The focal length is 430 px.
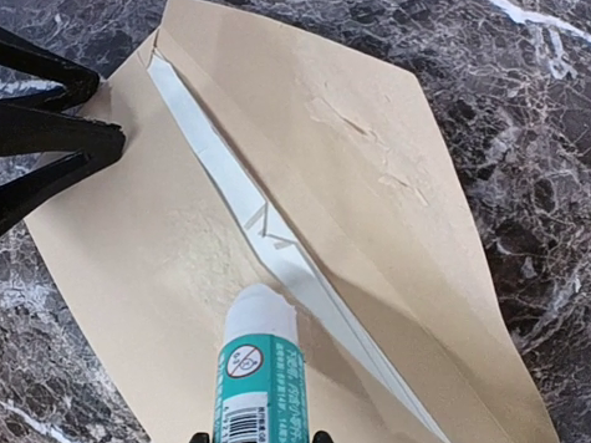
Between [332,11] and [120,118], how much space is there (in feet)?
0.321

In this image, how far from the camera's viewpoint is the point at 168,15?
0.168m

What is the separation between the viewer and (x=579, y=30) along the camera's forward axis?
127 millimetres

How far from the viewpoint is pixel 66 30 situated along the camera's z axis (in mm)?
186

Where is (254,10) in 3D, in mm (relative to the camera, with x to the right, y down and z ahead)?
(-15, -86, 159)

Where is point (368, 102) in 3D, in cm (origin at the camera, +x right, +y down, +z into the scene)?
(2.5, -4.0, 13.8)

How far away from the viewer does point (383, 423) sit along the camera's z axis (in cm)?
12.6

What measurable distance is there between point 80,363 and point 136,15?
0.529 ft

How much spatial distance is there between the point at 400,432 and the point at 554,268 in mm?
73

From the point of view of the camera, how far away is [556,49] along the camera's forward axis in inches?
5.07

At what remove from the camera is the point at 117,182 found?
0.533ft

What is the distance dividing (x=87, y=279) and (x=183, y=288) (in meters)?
0.048

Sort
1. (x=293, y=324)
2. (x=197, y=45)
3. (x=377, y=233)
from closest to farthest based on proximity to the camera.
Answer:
(x=293, y=324) < (x=377, y=233) < (x=197, y=45)

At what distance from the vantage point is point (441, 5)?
5.56 inches

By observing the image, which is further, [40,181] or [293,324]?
[40,181]

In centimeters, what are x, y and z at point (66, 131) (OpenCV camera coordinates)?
(-7.7, -3.1, 12.8)

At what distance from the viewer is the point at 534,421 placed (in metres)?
0.115

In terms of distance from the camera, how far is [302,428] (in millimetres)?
87

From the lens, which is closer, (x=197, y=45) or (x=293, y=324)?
(x=293, y=324)

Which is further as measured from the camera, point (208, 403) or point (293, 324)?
point (208, 403)

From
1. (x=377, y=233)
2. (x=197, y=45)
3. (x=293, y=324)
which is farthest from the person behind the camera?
(x=197, y=45)

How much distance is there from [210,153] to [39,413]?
15.0 centimetres

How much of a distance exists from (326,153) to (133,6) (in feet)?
0.403
